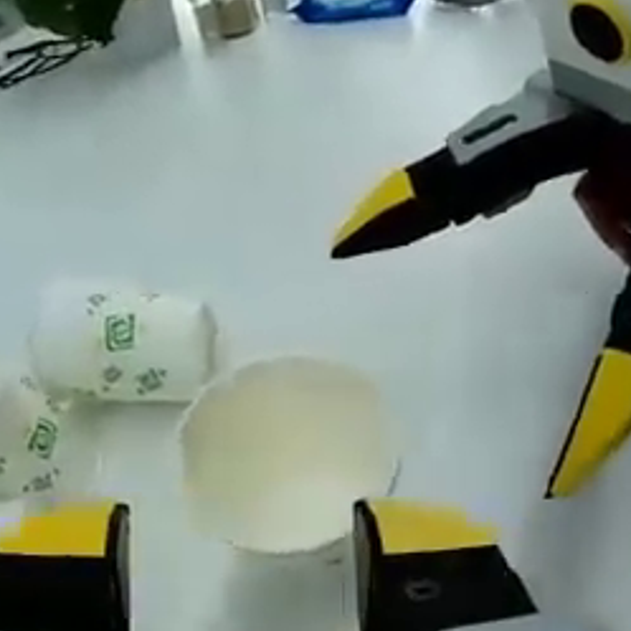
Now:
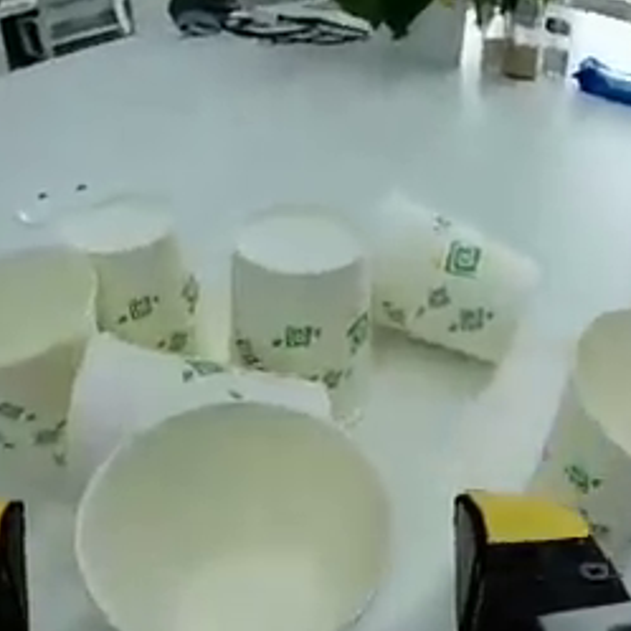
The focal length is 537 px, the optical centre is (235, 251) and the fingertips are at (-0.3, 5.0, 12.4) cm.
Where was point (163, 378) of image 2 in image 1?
out of view
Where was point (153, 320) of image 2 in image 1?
out of view
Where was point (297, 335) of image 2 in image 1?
out of view
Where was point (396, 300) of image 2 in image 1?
[82, 385]
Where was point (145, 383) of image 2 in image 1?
out of view
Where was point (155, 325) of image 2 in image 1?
out of view
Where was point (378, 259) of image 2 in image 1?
[46, 363]
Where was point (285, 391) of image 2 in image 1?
out of view
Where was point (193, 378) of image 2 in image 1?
out of view
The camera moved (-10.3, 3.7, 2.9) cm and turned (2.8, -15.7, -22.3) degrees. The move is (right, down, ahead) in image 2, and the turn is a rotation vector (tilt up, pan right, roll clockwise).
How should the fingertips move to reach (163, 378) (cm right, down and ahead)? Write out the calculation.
Match in image 1: out of view, so can't triangulate
Depth ≈ 17.1 cm
Right of the camera ≈ -2.4 cm
Down from the camera ≈ 4.2 cm
Offset = (right, down, depth) - fingertips = (-2.4, 4.2, 17.1) - (-0.3, 5.0, 12.4) = (-2.1, -0.8, 4.7) cm
Would closing now pinch that exact spot? no
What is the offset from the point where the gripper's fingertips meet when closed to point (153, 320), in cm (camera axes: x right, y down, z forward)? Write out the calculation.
Match in image 1: out of view, so can't triangulate
Depth ≈ 22.2 cm
Right of the camera = (x - centre x) · depth / focal length = (153 - 235) · 22.2 / 537 = -3.4 cm
Down from the camera = (y - centre y) · depth / focal length = (320 - 251) · 22.2 / 537 = 2.9 cm
Offset = (right, down, depth) - fingertips = (-3.4, 2.9, 22.2) - (-0.3, 5.0, 12.4) = (-3.1, -2.1, 9.8) cm
Would closing now pinch that exact spot? no
